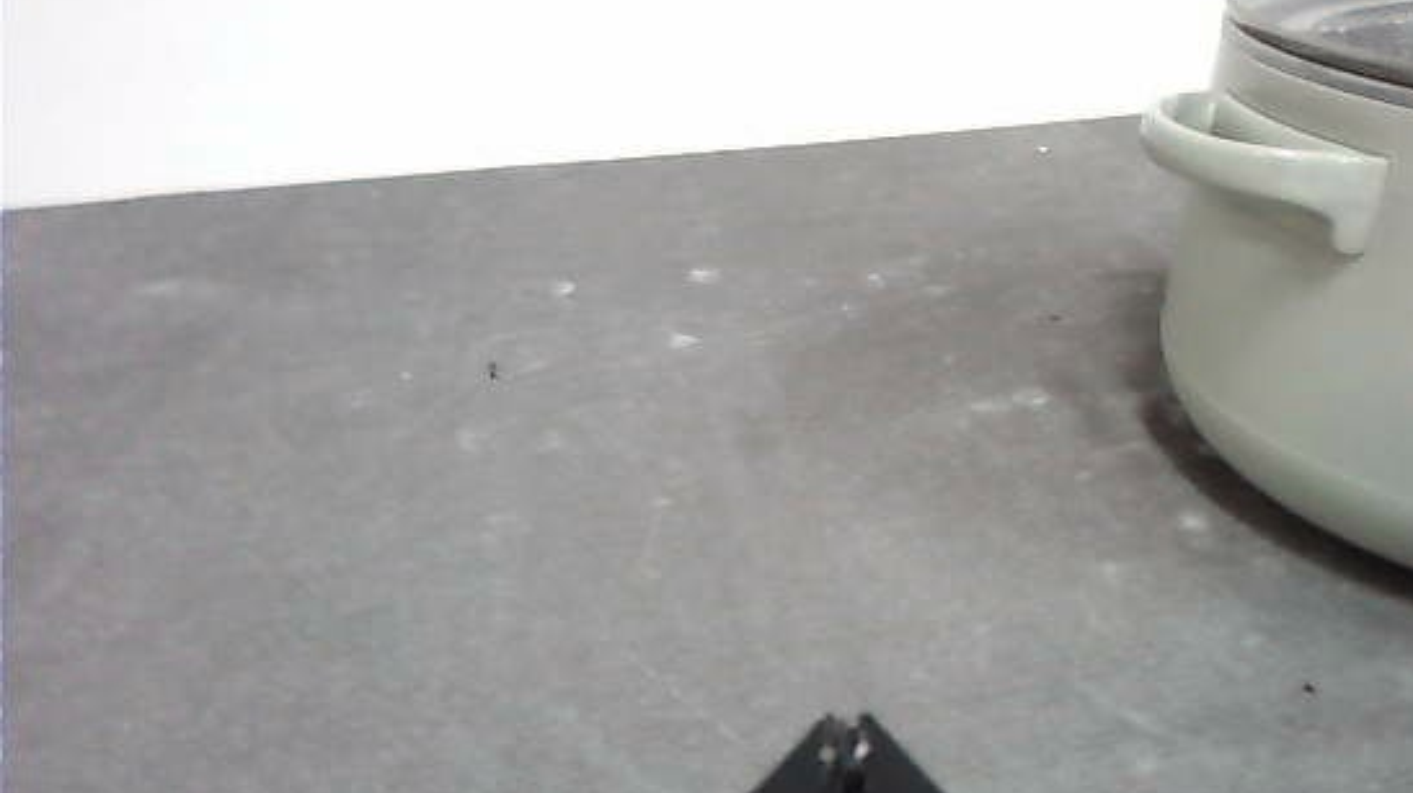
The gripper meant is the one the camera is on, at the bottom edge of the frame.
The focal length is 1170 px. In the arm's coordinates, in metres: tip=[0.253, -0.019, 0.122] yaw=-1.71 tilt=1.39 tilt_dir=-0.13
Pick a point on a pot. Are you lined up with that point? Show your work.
Pot: pixel (1409, 321)
Where the gripper would land if it went straight down: below the picture
Gap right in the picture: about 0.137 m
Gap up in the picture: about 0.174 m
Picture right, in the arm's axes = (cos(yaw), sin(yaw)) = (cos(-1.71), sin(-1.71)) = (-0.139, -0.990)
Picture up, in the arm's axes = (-sin(yaw), cos(yaw)) = (0.990, -0.139)
Move = gap right * picture right + gap up * picture up = 0.137 * (-0.139, -0.990) + 0.174 * (0.990, -0.139) = (0.153, -0.160) m
Target = tip + move = (0.253, -0.019) + (0.153, -0.160) = (0.406, -0.179) m
Distance to move = sqrt(0.153^2 + (-0.160)^2) = 0.221 m
Lined up (within 0.02 m)? 0.221 >= 0.02, so no
